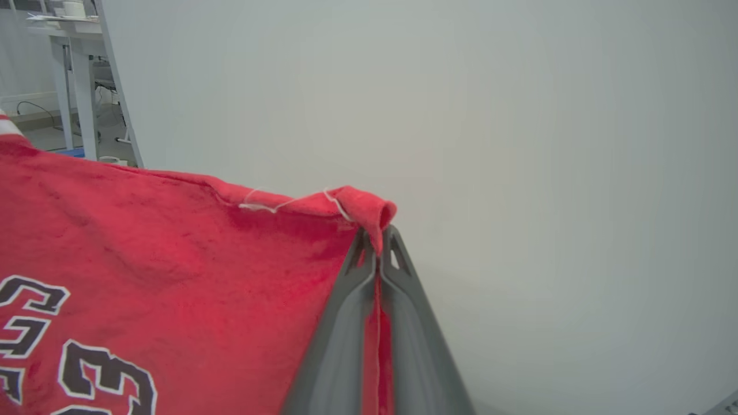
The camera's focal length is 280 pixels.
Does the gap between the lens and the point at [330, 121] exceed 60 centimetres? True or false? false
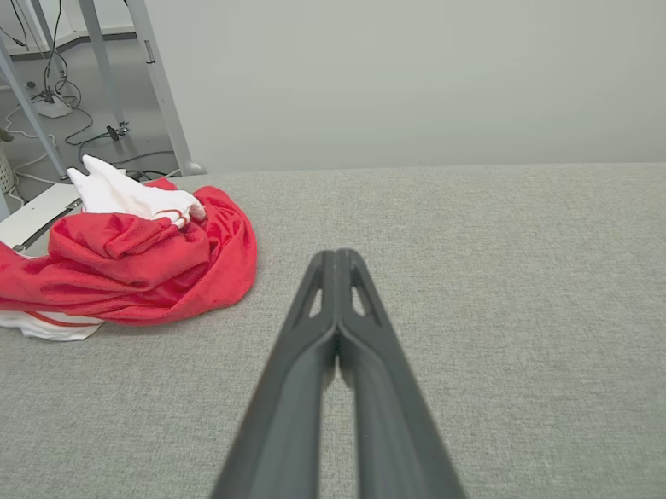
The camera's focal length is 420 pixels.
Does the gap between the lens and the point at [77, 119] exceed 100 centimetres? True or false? true
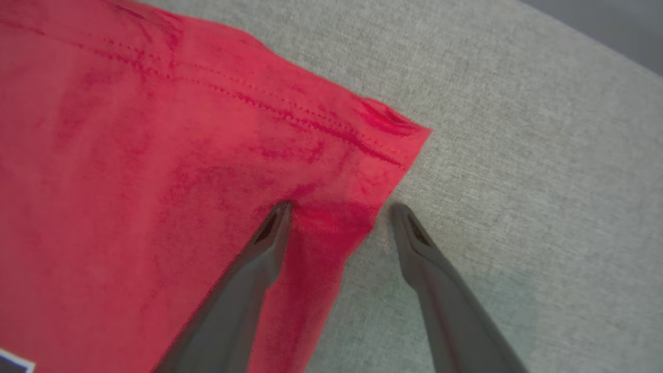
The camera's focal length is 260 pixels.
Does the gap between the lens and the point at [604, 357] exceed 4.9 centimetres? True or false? true
